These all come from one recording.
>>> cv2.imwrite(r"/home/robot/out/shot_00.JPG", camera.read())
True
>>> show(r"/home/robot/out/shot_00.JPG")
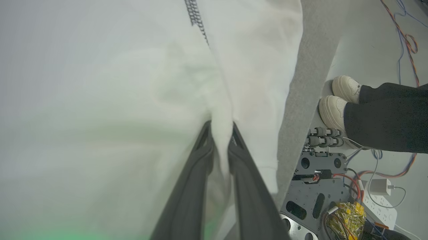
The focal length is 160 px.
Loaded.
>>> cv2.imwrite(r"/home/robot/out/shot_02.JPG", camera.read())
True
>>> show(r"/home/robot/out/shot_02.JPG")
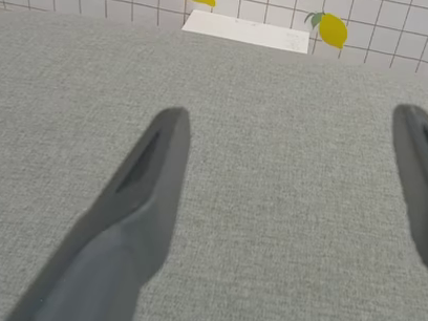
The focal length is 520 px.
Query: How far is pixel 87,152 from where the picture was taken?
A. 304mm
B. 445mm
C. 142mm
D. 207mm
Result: A
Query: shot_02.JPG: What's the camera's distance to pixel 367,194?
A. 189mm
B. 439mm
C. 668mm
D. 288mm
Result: D
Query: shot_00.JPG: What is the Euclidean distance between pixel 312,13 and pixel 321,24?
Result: 17mm.
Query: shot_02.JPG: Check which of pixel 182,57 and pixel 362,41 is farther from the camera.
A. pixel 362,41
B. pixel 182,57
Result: A
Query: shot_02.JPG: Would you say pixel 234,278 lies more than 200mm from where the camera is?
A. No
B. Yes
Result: B
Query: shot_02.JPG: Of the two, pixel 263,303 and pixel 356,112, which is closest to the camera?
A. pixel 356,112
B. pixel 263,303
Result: B
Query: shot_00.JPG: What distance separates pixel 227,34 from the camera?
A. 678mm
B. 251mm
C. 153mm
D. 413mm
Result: C
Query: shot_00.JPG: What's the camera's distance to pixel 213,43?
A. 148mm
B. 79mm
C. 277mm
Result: A
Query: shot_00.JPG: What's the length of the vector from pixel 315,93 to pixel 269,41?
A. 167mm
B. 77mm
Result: B
